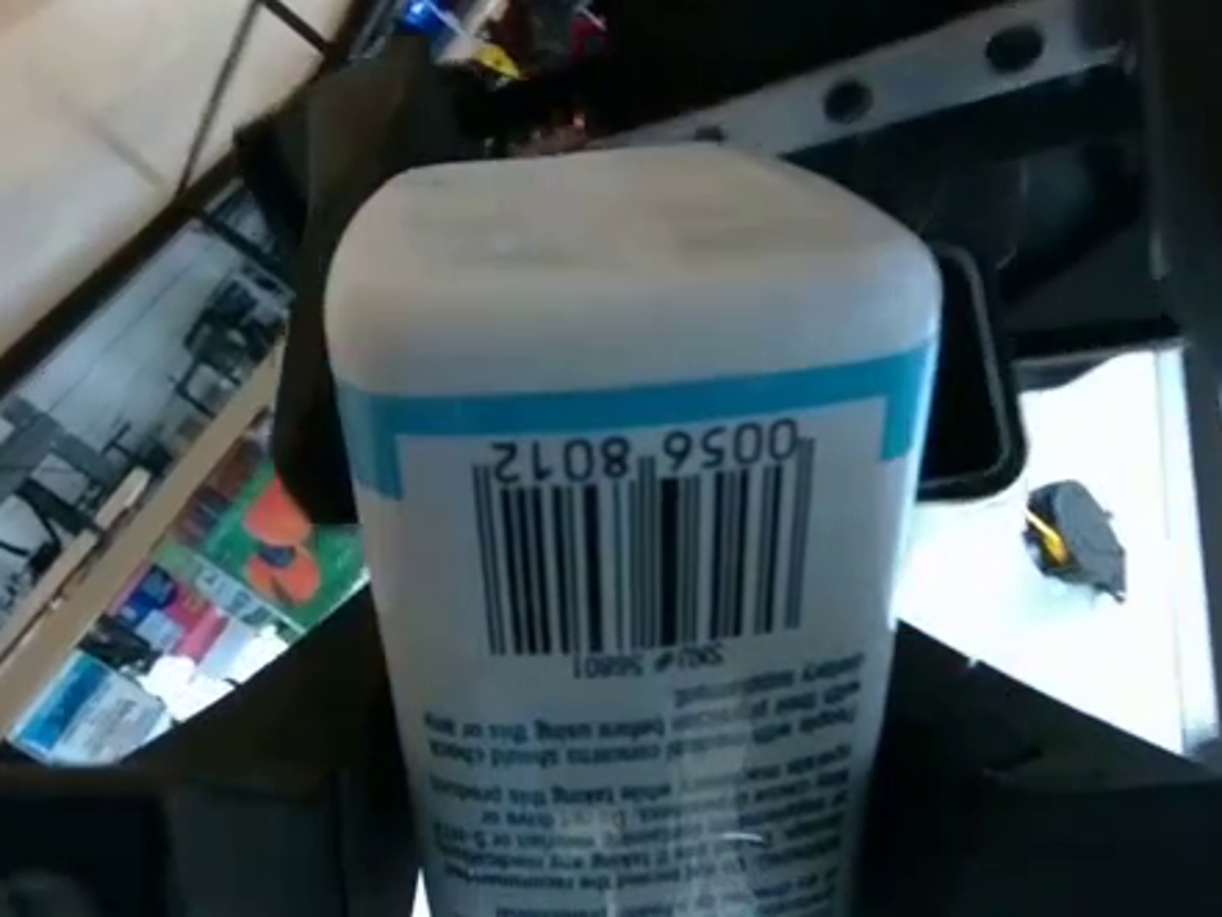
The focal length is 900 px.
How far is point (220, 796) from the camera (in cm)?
4.2
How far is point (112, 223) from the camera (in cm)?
63.0
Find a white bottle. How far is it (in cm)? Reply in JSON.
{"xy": [635, 322], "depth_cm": 5.3}
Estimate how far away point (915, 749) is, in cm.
6.5
